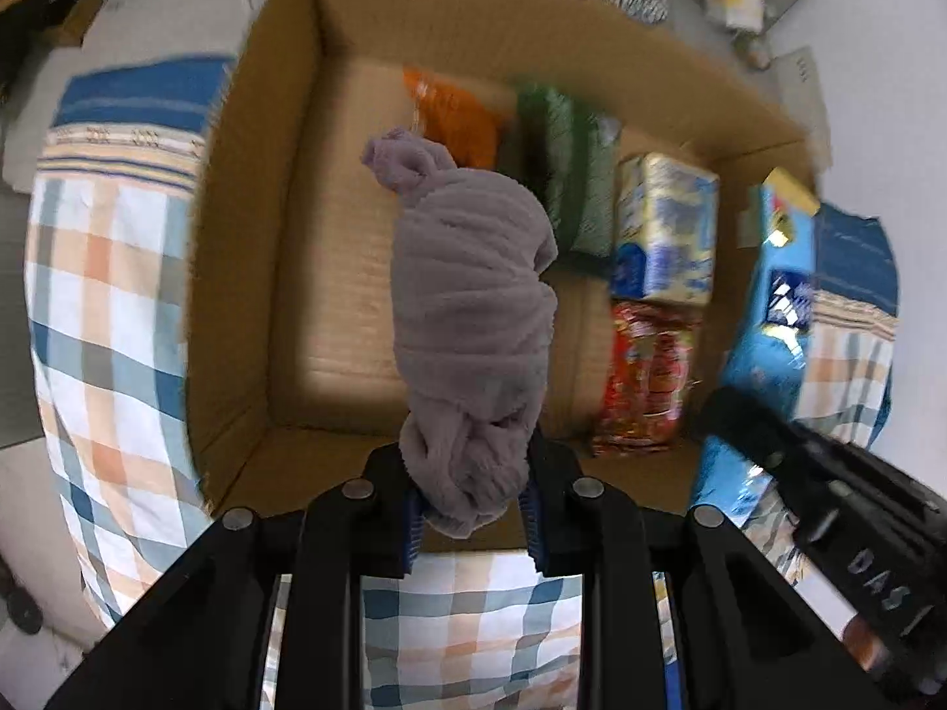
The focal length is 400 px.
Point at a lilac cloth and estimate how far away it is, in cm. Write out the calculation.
Location: (474, 242)
Edge pixels: (394, 338), (553, 317)
Apparent span = √((553 - 394)² + (338 - 317)²) = 160 px
True span ≈ 3.7 cm
Depth = focal length · true span / apparent span = 400 · 3.7 / 160 = 9.2 cm
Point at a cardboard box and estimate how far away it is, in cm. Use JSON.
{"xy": [293, 383], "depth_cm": 21.8}
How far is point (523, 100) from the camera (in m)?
0.221
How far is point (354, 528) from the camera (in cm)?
7.0
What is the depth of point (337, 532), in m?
0.065
